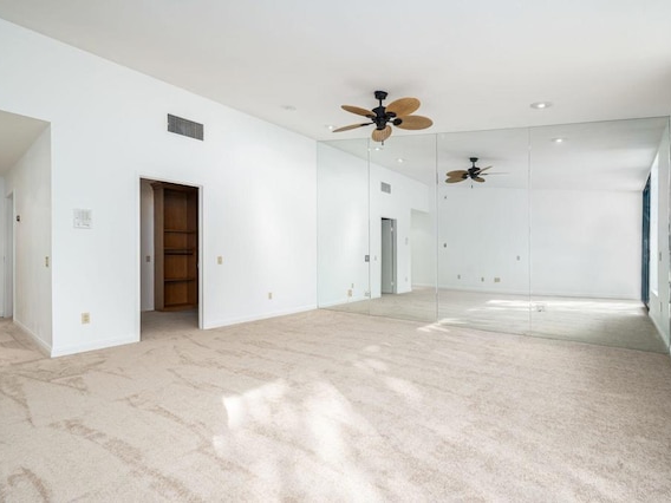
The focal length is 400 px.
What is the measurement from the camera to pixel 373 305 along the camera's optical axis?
710cm

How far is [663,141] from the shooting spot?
4.91 m

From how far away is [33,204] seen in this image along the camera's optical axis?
15.6ft

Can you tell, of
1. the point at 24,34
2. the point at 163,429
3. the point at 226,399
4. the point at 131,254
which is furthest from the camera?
the point at 131,254

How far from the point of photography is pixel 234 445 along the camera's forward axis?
2.29m

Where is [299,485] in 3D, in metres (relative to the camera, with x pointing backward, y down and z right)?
(-1.91, 1.11, -0.17)

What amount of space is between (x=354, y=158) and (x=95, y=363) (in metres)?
5.16

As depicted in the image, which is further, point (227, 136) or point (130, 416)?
point (227, 136)

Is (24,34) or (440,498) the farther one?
(24,34)

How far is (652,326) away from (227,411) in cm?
538

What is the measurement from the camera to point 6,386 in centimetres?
332

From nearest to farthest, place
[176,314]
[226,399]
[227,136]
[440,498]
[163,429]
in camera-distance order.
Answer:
[440,498]
[163,429]
[226,399]
[227,136]
[176,314]

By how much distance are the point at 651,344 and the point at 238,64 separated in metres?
5.74

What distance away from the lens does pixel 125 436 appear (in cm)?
243

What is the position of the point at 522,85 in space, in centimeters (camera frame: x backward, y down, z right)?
(-456, -191, 216)

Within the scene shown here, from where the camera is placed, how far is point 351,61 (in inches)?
164

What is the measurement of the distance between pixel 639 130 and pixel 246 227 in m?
5.53

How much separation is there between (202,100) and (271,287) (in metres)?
2.94

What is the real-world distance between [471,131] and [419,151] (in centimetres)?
89

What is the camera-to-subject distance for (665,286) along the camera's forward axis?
182 inches

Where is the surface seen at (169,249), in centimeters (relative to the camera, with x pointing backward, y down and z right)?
(-792, -4, -325)

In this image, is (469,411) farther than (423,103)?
No

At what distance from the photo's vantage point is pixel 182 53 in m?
4.15
